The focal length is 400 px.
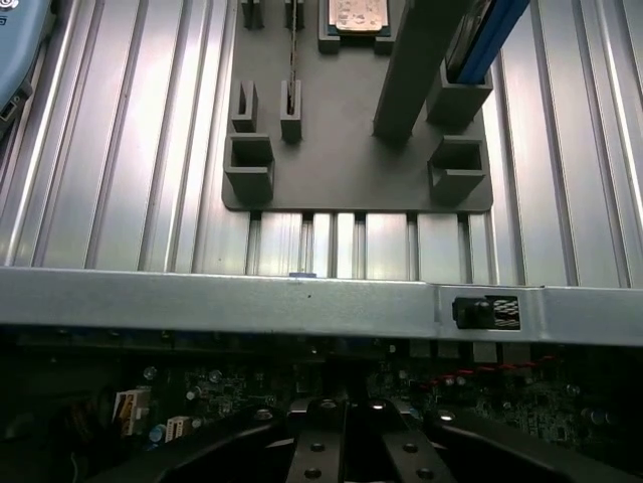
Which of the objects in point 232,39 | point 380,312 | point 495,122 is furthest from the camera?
point 232,39

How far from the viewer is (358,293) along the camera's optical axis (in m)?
0.12

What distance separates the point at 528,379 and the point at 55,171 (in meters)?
0.38

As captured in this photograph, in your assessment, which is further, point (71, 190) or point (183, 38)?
point (183, 38)

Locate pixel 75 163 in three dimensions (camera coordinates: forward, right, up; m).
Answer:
(0.315, -0.197, 0.067)

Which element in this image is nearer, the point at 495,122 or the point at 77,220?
the point at 77,220

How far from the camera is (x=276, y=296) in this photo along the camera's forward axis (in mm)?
116

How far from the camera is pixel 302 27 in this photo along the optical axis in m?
0.34

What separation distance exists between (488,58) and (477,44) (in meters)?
0.02

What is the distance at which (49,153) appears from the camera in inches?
12.48

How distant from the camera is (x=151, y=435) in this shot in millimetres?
236

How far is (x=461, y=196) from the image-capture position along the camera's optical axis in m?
0.30

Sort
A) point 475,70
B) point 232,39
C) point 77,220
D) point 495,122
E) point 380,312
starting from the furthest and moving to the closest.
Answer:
point 232,39 > point 495,122 > point 77,220 > point 475,70 > point 380,312

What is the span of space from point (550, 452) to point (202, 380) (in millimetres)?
212

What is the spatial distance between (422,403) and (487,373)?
0.05m

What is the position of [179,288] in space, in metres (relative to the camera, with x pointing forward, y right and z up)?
(0.116, -0.042, -0.012)

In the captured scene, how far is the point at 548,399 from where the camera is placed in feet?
0.82

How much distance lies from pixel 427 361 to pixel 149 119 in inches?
11.34

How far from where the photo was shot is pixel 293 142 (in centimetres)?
31.8

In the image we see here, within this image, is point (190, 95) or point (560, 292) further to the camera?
point (190, 95)

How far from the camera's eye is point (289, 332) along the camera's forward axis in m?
0.11

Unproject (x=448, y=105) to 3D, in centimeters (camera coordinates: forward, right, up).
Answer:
(30.4, 9.9, 10.9)

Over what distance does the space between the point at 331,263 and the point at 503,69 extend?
23.3cm
